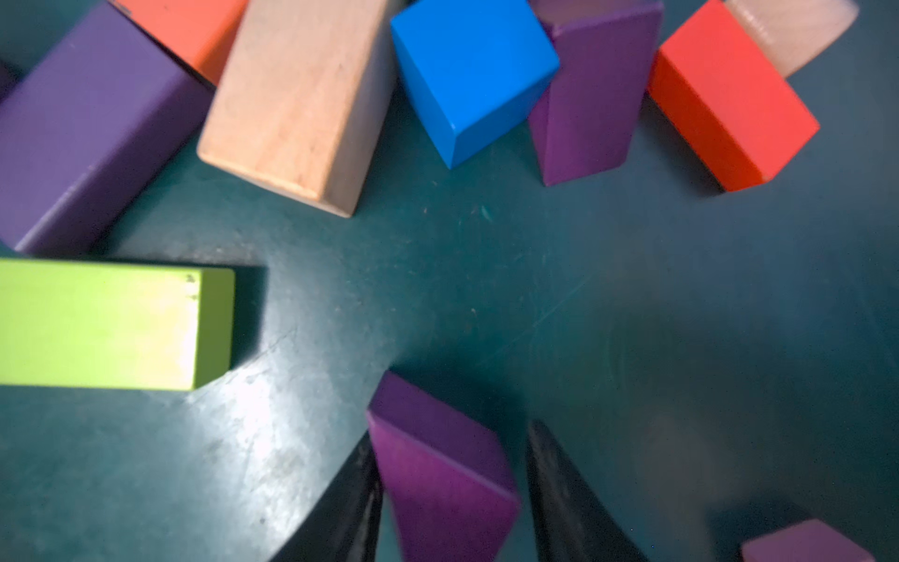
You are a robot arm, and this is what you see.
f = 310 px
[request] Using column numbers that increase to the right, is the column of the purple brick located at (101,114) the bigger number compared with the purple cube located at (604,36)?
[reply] no
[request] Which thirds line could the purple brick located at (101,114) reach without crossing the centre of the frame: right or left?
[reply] left
